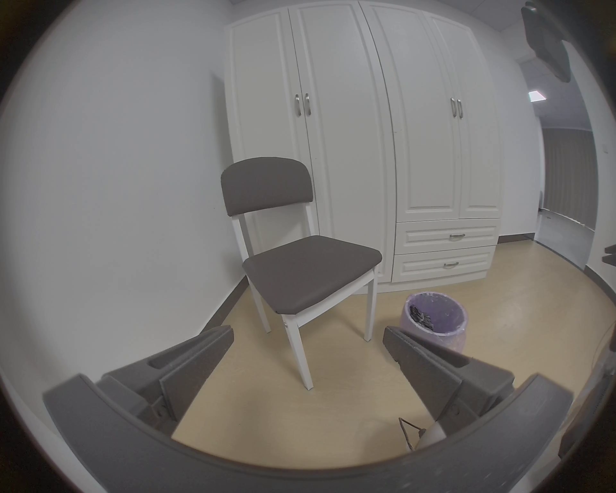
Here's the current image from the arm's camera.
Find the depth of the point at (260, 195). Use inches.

Along the camera's viewing axis, the point at (260, 195) is 23.8 in out.

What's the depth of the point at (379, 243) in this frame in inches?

The camera sees the point at (379, 243) at a depth of 33.0 in.

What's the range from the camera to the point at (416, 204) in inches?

From the lens, the point at (416, 204) is about 29.0 in away.

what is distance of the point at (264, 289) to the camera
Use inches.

Relative to the camera, the point at (264, 289) sits at a depth of 15.7 in.

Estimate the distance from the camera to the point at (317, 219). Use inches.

The point at (317, 219) has a depth from the camera of 32.8 in.

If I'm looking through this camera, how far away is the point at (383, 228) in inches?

The point at (383, 228) appears at a camera distance of 31.7 in.

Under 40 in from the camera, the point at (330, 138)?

yes

